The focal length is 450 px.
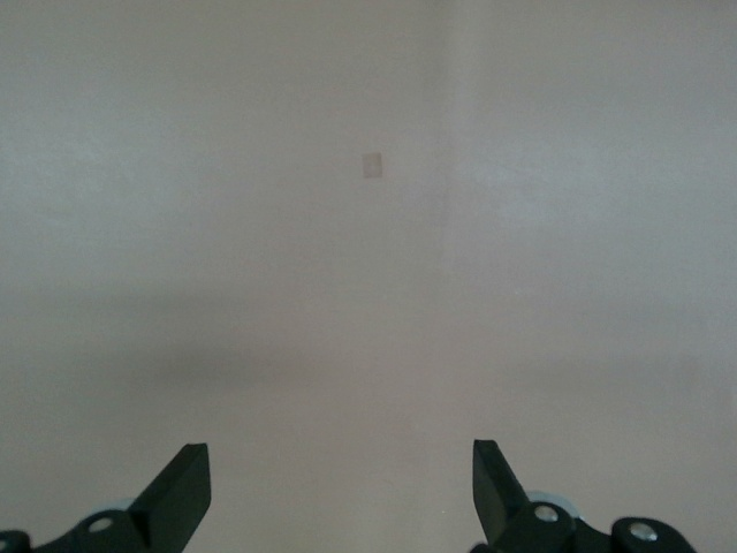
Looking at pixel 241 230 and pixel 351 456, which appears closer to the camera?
pixel 241 230

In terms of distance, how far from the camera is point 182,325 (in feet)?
1.853

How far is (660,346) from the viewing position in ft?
1.949

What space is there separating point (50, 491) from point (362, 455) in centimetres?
41.4

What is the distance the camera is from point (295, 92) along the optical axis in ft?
1.757

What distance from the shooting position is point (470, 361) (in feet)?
1.924

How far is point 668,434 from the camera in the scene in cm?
61.0

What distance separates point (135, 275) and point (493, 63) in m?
0.514

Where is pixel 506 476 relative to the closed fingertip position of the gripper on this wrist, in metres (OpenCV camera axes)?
(0.047, -0.009, -0.042)

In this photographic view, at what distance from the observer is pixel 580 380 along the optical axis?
59.6 cm

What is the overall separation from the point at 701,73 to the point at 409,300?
18.18 inches

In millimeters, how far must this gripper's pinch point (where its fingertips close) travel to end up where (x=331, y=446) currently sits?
460

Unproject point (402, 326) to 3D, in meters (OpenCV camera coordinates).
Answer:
(0.039, 0.058, 0.577)

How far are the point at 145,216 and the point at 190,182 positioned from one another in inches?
2.74

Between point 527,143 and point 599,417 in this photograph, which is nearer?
point 527,143

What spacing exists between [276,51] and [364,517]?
24.12 inches

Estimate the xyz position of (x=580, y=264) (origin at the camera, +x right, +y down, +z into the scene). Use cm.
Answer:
(27.1, -2.2, 57.6)

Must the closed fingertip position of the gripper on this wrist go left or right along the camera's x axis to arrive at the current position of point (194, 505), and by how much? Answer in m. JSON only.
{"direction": "left", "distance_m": 0.045}

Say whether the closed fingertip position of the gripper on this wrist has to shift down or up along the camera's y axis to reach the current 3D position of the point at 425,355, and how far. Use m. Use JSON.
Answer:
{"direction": "down", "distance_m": 0.034}

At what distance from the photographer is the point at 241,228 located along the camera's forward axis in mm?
553

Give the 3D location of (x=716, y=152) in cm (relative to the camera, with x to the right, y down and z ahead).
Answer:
(44.0, -16.5, 56.5)

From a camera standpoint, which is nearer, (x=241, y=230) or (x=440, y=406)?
(x=241, y=230)

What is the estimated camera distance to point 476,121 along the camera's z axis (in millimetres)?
548

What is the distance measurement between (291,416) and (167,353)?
7.05 inches

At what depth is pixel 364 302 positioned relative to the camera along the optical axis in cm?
57.1
